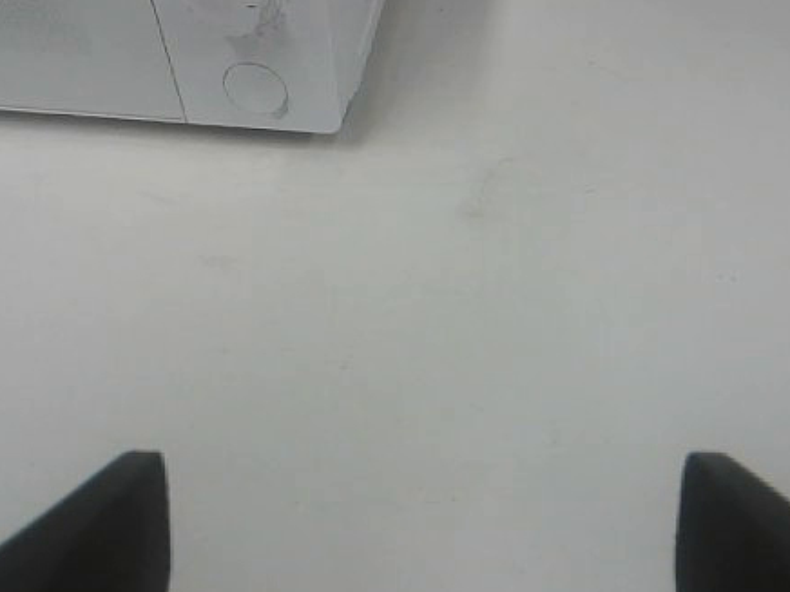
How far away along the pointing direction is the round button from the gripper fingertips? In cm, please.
41.6 centimetres

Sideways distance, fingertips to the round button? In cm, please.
8.6 centimetres to the left

